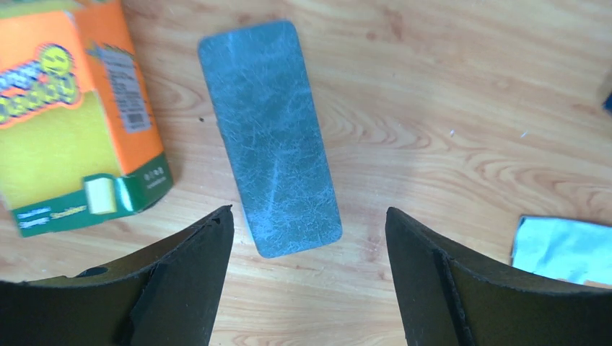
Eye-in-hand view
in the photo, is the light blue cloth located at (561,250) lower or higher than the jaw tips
In the photo, the light blue cloth located at (561,250) appears lower than the jaw tips.
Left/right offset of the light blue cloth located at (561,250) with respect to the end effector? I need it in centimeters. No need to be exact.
Approximately 23 cm to the right.
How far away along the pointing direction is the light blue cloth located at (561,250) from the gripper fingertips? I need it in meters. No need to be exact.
0.04 m from the fingertips.
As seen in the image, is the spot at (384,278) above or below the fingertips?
In the image, the spot at (384,278) is below the fingertips.
